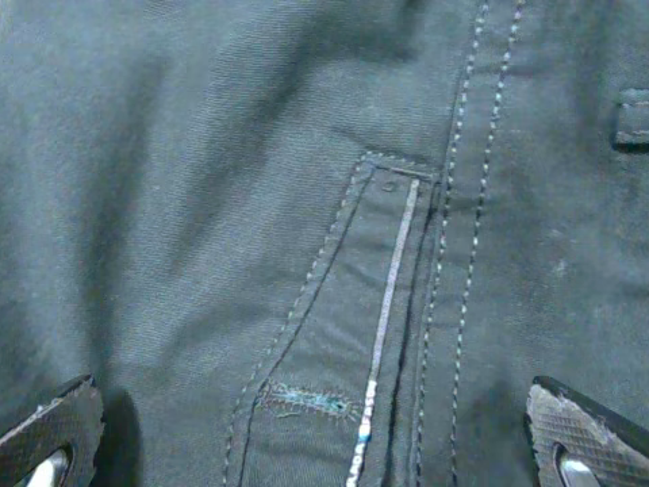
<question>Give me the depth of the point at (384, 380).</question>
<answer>4.2 inches</answer>
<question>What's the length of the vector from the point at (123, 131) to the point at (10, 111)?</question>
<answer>1.5 inches</answer>
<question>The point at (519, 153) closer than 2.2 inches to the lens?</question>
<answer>no</answer>
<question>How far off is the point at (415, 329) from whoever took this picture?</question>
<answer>4.3 inches</answer>
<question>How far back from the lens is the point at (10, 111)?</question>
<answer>5.1 inches</answer>
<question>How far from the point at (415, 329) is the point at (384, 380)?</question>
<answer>0.6 inches</answer>
